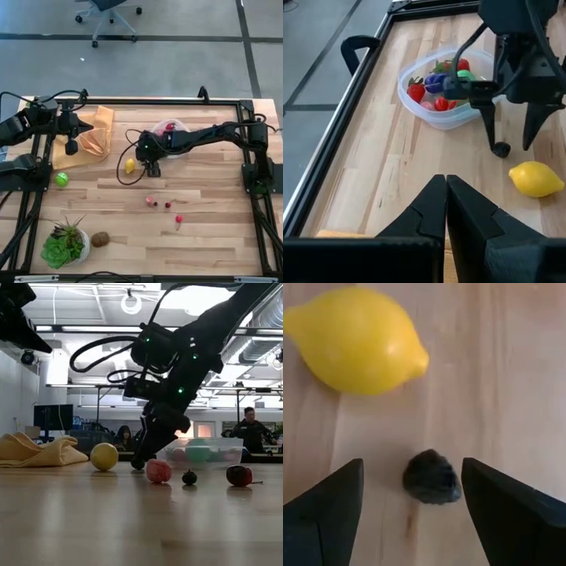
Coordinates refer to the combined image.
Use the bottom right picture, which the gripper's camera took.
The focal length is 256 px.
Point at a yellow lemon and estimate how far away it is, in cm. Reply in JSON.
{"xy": [356, 337], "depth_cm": 9.4}
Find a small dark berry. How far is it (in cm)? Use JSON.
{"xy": [432, 478], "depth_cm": 10.7}
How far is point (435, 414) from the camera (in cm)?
13.2
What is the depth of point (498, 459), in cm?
13.2
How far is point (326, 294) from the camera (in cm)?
9.8
